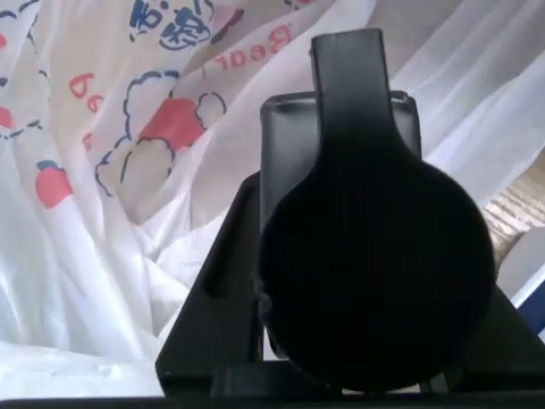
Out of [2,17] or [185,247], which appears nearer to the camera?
[2,17]

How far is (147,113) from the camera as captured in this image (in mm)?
232

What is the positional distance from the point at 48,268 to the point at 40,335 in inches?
1.46

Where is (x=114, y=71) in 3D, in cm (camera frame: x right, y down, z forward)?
(-8.8, -7.5, 21.3)

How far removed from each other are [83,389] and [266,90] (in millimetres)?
176

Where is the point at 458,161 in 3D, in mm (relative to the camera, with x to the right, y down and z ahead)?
(90, -21, 175)

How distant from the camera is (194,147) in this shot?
242 millimetres

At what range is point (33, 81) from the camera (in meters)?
0.19

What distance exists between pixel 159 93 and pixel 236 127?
0.05 metres

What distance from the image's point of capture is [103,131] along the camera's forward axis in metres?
0.22

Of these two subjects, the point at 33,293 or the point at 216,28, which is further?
the point at 216,28

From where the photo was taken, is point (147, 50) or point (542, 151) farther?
point (147, 50)

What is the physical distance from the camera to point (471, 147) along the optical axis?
175 millimetres

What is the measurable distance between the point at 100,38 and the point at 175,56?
0.04 meters

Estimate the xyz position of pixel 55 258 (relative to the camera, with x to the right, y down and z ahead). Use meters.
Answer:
(-0.106, 0.026, 0.188)

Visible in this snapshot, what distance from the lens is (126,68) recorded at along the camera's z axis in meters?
0.21

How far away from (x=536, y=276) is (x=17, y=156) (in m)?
0.24

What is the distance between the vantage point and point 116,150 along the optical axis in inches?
8.99

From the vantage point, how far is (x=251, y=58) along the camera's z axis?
0.795 feet

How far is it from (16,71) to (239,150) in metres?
0.12

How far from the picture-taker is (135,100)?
0.731 feet
